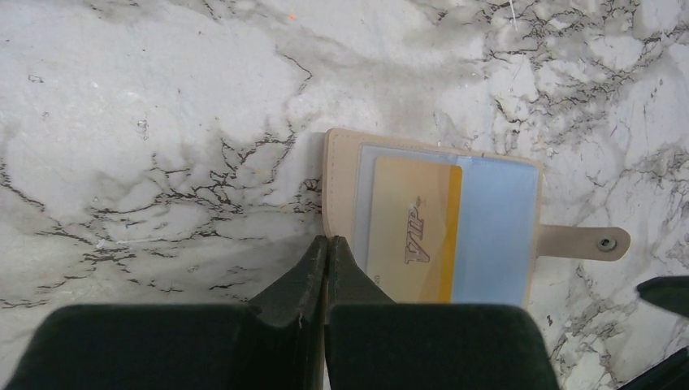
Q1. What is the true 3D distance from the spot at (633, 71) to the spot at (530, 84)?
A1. Around 13.0 centimetres.

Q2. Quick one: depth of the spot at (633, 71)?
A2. Around 27.8 centimetres.

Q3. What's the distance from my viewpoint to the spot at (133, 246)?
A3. It's roughly 12.6 centimetres from the lens.

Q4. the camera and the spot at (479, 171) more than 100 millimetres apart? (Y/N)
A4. Y

